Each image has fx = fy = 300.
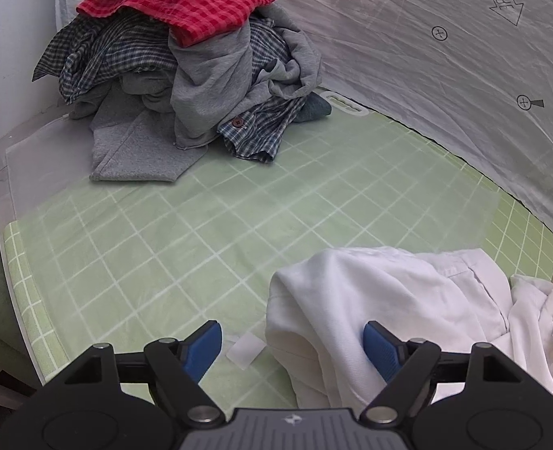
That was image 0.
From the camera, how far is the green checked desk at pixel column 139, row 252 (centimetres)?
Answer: 27.3 centimetres
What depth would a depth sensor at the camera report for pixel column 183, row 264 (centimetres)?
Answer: 27.0 centimetres
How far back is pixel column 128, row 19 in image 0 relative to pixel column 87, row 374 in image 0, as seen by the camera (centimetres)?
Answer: 23.0 centimetres
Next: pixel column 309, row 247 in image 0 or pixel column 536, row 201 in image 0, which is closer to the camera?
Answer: Pixel column 309, row 247 in image 0
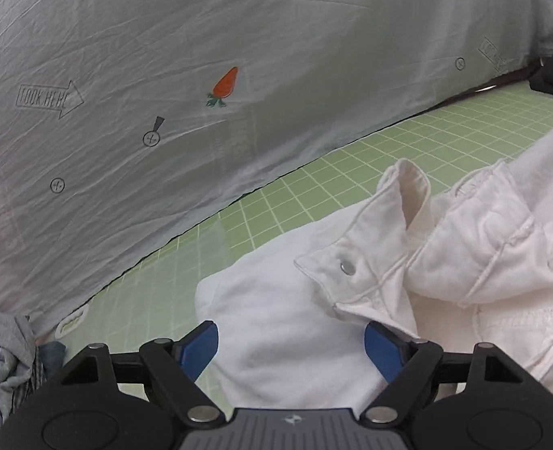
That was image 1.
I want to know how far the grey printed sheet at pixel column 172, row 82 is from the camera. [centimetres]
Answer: 41.2 centimetres
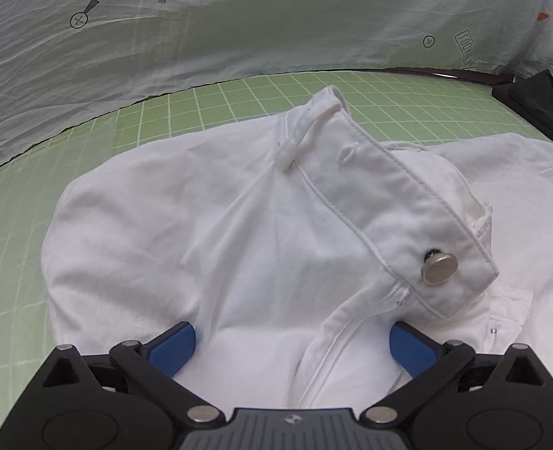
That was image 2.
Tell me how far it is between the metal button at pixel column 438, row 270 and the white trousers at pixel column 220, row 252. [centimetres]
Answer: 9.8 centimetres
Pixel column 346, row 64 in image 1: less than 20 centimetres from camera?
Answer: No
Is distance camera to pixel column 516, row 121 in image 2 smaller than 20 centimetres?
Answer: No
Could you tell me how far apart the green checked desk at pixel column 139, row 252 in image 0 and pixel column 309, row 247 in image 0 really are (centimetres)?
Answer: 16.9 centimetres
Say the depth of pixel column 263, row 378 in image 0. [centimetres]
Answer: 21.1 centimetres
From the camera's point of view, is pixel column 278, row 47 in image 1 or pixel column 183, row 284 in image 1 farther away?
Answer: Pixel column 278, row 47 in image 1
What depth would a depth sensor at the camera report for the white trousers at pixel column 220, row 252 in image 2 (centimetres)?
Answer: 14.4 centimetres
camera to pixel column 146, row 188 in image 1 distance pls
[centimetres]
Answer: 46.9 centimetres
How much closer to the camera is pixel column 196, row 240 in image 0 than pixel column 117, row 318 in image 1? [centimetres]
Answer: 7.2 centimetres
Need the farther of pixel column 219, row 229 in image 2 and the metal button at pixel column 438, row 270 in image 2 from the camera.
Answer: Pixel column 219, row 229 in image 2
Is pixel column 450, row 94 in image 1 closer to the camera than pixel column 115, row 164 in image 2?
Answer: No
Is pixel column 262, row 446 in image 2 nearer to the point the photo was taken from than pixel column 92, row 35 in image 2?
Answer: Yes
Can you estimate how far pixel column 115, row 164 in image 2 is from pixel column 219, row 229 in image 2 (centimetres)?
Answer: 8.0 centimetres
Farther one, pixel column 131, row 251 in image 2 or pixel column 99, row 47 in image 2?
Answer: Pixel column 99, row 47 in image 2
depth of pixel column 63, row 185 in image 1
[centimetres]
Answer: 42.0 centimetres
